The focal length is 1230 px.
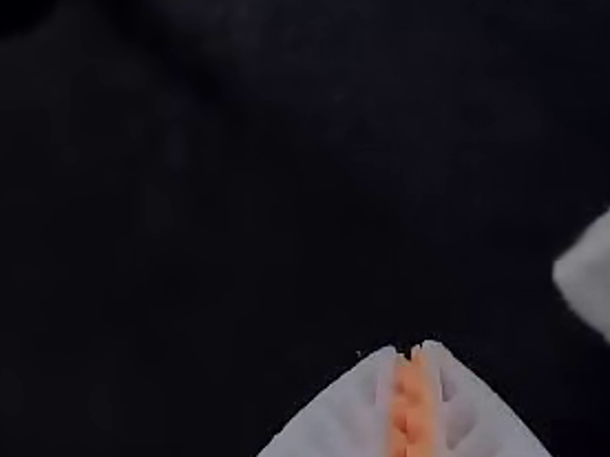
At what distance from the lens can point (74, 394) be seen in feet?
1.007

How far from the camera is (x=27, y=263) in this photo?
34.2 cm

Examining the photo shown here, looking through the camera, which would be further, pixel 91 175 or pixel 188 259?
pixel 91 175

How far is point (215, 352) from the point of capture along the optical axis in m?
0.269

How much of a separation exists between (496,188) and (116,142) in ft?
0.437

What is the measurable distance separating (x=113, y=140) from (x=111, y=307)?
0.048 m

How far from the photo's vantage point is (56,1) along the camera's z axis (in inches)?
14.78

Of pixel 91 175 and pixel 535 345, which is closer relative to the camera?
pixel 535 345

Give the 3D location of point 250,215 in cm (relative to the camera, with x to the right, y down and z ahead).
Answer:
(-1.2, -0.3, 27.3)

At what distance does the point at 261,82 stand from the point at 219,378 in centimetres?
6.9

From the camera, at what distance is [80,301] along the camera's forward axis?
0.316 m

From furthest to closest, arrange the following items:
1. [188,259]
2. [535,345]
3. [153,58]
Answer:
1. [153,58]
2. [188,259]
3. [535,345]

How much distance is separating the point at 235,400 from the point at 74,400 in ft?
0.212

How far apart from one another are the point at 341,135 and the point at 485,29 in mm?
40

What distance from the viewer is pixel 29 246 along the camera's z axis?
1.128 feet

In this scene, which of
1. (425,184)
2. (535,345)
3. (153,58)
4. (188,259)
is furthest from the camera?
(153,58)

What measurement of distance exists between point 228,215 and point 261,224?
12 mm

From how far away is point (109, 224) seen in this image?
0.316 m

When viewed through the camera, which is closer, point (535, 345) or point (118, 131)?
point (535, 345)

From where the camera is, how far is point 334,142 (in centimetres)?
25.9

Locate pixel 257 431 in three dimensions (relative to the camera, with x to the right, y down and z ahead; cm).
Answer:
(-1.0, 4.2, 25.3)

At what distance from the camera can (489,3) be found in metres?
0.236

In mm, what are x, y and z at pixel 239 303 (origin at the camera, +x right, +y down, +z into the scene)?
(-14, 16, 268)
